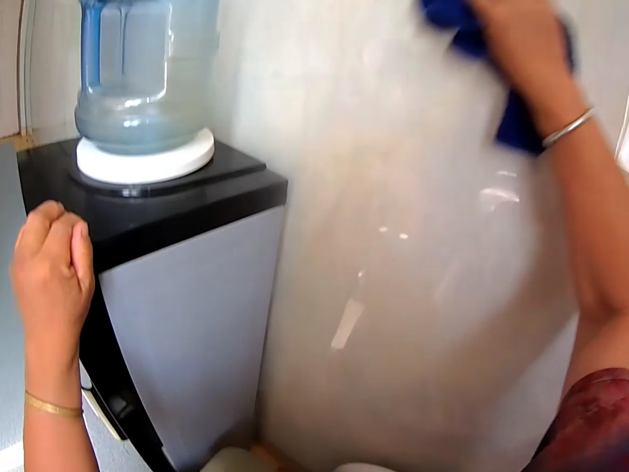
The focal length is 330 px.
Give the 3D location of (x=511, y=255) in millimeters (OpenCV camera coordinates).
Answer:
(230, 27, 340)

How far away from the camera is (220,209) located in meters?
0.346

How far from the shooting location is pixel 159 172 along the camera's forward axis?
35.0 centimetres

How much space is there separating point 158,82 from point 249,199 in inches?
6.46

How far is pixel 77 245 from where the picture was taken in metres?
0.215

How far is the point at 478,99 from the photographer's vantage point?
0.298 meters

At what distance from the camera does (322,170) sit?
0.453m

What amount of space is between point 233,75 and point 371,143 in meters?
0.276

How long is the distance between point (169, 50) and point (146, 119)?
0.327 feet

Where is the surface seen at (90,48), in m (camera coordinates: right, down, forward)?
(-0.229, -0.187, 0.242)

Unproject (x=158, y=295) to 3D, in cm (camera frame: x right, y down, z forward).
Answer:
(-16.8, 6.8, 33.2)

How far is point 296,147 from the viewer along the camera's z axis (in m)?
0.466

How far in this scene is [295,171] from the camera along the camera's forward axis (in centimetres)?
48.2

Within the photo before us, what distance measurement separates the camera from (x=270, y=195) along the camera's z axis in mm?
398

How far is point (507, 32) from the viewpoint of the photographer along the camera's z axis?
0.666 feet
